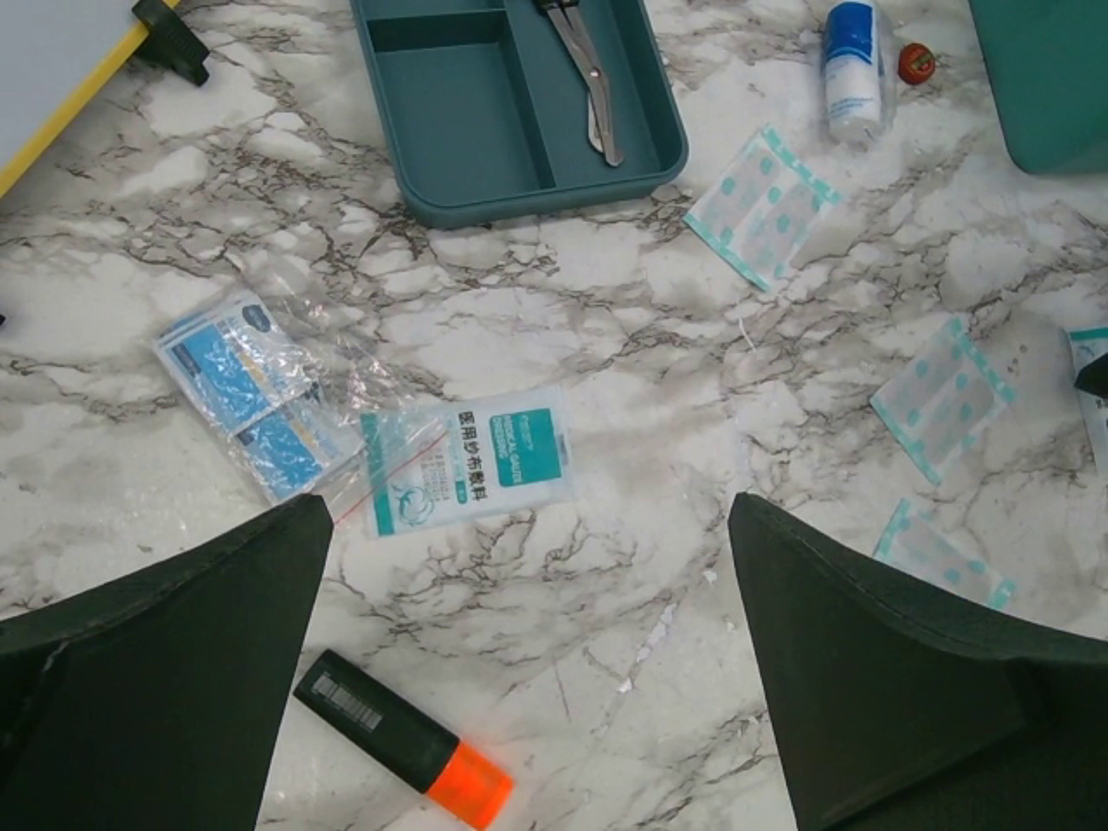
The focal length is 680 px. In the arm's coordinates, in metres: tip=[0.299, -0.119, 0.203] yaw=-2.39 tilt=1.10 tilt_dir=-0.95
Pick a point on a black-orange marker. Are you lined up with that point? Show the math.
Black-orange marker: pixel (402, 736)
Spot straight below the gripper: (450, 541)
Gap right in the picture: about -0.018 m
Gap up in the picture: about -0.086 m
Picture right, in the arm's axes = (cos(yaw), sin(yaw)) = (cos(-2.39), sin(-2.39)) = (-0.731, -0.683)
Picture up, in the arm's axes = (-sin(yaw), cos(yaw)) = (0.683, -0.731)
Move = gap right * picture right + gap up * picture up = -0.018 * (-0.731, -0.683) + (-0.086) * (0.683, -0.731) = (-0.046, 0.075) m
New position = tip + move = (0.299, -0.119) + (-0.046, 0.075) = (0.253, -0.044) m
Length of the move = sqrt((-0.046)^2 + 0.075^2) = 0.088 m
Lined up (within 0.02 m)? 0.088 >= 0.02, so no
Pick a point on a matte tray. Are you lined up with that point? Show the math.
Matte tray: pixel (482, 96)
Spot straight below the gripper: (450, 541)
Gap right in the picture: about 0.008 m
Gap up in the picture: about 0.239 m
Picture right, in the arm's axes = (cos(yaw), sin(yaw)) = (cos(-2.39), sin(-2.39)) = (-0.731, -0.683)
Picture up, in the arm's axes = (-sin(yaw), cos(yaw)) = (0.683, -0.731)
Move = gap right * picture right + gap up * picture up = 0.008 * (-0.731, -0.683) + 0.239 * (0.683, -0.731) = (0.157, -0.180) m
New position = tip + move = (0.299, -0.119) + (0.157, -0.180) = (0.456, -0.299) m
Length of the move = sqrt(0.157^2 + (-0.180)^2) = 0.239 m
Lined up (within 0.02 m)? 0.239 >= 0.02, so no
